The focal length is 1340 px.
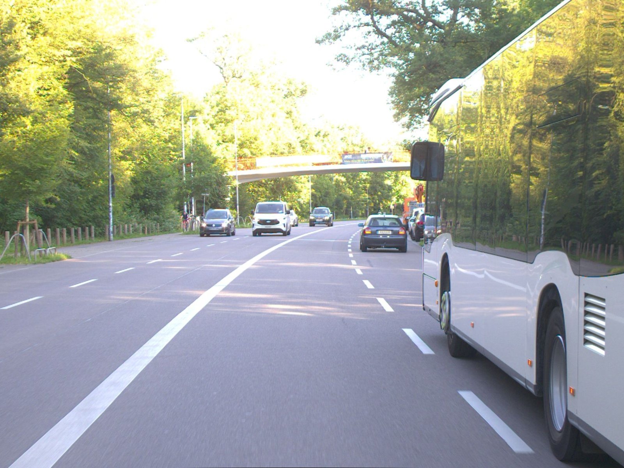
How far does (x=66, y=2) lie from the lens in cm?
6335

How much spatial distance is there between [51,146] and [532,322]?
107 ft

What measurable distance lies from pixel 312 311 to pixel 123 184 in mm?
53266

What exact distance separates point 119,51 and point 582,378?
59379 mm

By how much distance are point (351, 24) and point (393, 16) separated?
4751 millimetres

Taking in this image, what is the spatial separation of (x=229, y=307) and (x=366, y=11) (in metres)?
36.5

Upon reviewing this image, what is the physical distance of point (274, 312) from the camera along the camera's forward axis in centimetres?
1962

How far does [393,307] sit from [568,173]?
13008mm

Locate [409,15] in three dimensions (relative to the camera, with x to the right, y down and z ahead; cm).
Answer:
(406, -902, 5562)

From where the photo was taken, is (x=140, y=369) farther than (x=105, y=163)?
No

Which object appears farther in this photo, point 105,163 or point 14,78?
point 105,163

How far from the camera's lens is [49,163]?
132 feet

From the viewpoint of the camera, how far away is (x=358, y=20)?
2204 inches

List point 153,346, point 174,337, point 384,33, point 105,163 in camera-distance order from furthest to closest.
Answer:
point 105,163
point 384,33
point 174,337
point 153,346

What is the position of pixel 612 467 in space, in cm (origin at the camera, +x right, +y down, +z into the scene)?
(159, 123, 711)

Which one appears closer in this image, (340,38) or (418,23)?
(418,23)

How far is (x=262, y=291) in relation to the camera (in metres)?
24.4

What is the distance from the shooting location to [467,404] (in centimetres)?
1075

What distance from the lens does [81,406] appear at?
10430 mm

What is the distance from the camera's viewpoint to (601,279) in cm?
716

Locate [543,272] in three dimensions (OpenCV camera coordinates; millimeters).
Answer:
(1542, 252, 8911)

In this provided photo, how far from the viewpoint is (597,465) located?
7430mm

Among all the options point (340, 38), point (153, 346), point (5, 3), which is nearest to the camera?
point (153, 346)
